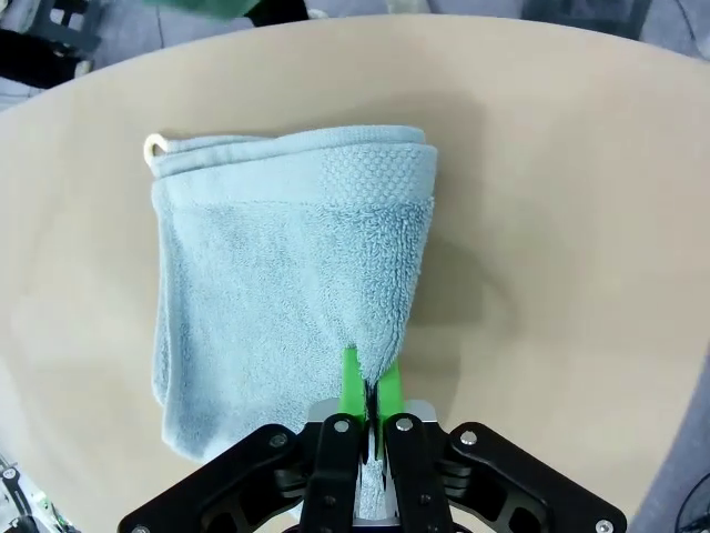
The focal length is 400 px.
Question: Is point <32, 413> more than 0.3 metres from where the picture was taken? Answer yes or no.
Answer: yes

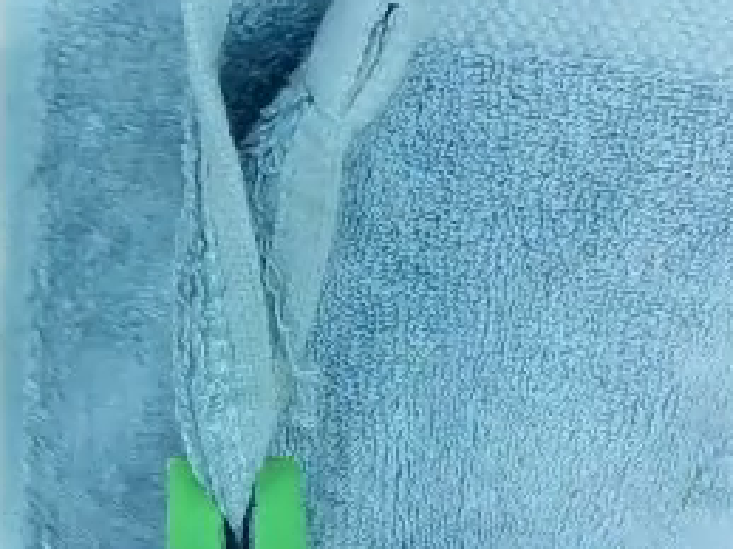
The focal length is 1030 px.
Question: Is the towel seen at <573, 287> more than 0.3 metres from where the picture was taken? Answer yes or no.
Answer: no

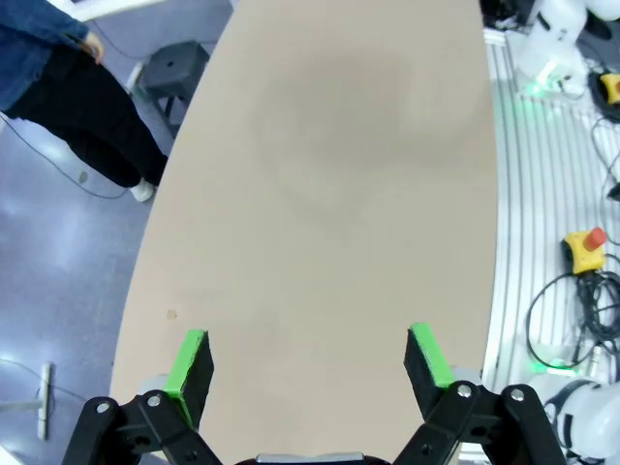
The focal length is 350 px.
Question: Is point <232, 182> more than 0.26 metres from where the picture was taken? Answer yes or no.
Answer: yes

